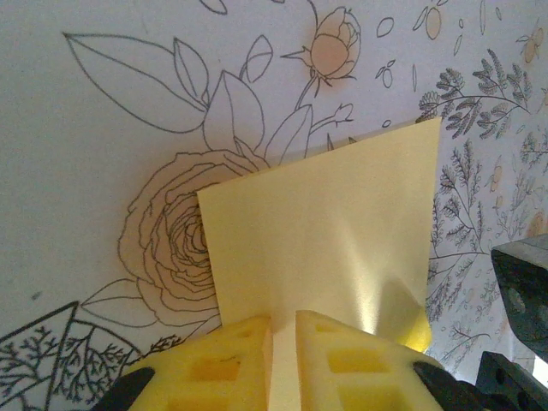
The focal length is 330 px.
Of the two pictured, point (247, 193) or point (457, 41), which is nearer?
point (247, 193)

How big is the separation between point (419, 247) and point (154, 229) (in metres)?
0.109

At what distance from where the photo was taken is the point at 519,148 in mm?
182

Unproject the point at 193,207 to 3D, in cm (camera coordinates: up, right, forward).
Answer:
(0.0, -1.8, 7.2)

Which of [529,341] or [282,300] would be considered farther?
[529,341]

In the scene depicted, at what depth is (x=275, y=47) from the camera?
0.074 m

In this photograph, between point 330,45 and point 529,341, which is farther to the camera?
point 529,341

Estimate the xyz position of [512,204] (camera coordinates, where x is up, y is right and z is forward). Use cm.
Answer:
(0.1, 14.1, 19.7)

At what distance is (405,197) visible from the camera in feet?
0.398

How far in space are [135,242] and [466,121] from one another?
13.5 cm

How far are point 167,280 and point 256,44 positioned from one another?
0.054 meters

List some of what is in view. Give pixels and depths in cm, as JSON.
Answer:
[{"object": "sheet", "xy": [325, 223], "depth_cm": 9.8}]

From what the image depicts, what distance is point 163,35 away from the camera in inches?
2.35

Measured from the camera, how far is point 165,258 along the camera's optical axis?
70mm

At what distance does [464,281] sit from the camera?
17.8cm

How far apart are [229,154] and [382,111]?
0.179 ft

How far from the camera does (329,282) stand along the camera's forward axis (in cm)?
10.5

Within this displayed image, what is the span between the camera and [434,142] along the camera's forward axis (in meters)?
0.125
